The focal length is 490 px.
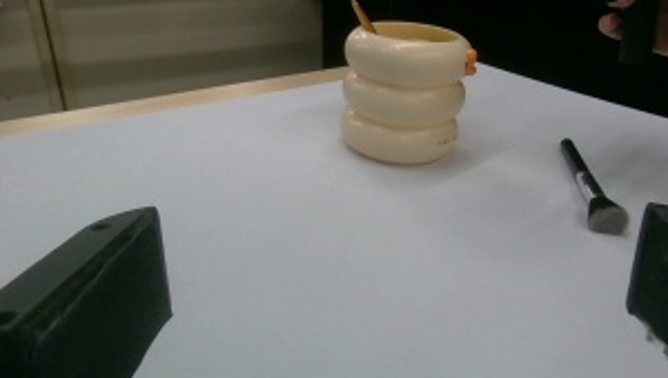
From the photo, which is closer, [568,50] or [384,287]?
[384,287]

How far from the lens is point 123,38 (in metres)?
1.490

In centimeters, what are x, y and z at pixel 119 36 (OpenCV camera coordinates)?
(-64.7, -46.0, 147.6)

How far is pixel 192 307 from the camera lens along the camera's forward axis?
242 mm

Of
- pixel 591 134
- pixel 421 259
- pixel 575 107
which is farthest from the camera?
pixel 575 107

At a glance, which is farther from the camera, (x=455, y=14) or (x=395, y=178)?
(x=455, y=14)

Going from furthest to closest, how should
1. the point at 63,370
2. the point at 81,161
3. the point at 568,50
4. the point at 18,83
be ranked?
1. the point at 18,83
2. the point at 568,50
3. the point at 81,161
4. the point at 63,370

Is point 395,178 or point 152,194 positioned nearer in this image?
point 152,194

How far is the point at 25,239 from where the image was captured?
0.926 feet

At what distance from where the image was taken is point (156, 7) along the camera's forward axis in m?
1.522

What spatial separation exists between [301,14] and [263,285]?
71.75 inches

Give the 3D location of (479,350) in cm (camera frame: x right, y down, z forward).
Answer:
(6.9, 7.7, 22.6)

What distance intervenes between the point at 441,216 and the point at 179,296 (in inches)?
6.99

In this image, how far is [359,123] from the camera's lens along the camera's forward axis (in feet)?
1.289

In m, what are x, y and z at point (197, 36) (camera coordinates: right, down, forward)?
(-0.461, -0.516, 1.650)

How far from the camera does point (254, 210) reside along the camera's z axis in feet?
1.066

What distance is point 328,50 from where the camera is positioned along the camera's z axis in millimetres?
1619

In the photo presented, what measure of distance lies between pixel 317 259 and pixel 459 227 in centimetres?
10.1

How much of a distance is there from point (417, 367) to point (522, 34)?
119.9 centimetres

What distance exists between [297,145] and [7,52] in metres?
1.241

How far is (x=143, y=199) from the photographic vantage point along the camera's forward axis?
32.8 cm

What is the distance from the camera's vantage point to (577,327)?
24.2cm

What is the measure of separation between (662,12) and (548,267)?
24.2 centimetres
